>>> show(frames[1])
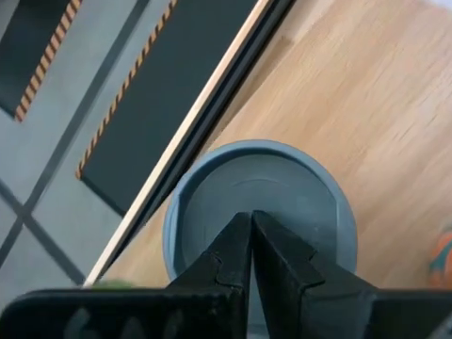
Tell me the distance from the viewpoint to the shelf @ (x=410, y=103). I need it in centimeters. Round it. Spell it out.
fifteen centimetres
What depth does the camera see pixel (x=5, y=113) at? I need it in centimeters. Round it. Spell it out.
one hundred seventy-four centimetres
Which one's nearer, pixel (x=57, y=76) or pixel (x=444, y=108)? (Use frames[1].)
pixel (x=444, y=108)
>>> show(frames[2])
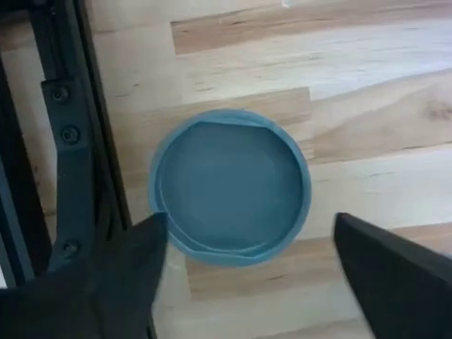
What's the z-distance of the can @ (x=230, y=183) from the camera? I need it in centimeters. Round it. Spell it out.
thirteen centimetres
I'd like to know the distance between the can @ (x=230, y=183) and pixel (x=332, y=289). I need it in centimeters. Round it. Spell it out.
twelve centimetres
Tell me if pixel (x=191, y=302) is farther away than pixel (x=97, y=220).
yes
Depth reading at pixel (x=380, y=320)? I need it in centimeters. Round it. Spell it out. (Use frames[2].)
eight centimetres
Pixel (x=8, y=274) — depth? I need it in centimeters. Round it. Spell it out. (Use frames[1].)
one hundred sixty-two centimetres
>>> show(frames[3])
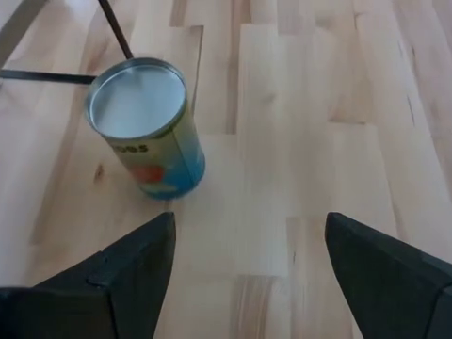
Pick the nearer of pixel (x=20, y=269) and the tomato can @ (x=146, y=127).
the tomato can @ (x=146, y=127)
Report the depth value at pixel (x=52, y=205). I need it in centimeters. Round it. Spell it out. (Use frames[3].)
twenty-seven centimetres
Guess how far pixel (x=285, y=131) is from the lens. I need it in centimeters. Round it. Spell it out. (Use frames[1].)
seventeen centimetres
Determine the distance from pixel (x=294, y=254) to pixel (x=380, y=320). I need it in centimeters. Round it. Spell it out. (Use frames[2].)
eleven centimetres
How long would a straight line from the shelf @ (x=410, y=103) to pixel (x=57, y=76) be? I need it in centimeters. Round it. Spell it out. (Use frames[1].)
one hundred eighty-two centimetres
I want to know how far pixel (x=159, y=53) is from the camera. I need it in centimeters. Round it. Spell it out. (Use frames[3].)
thirty-five centimetres
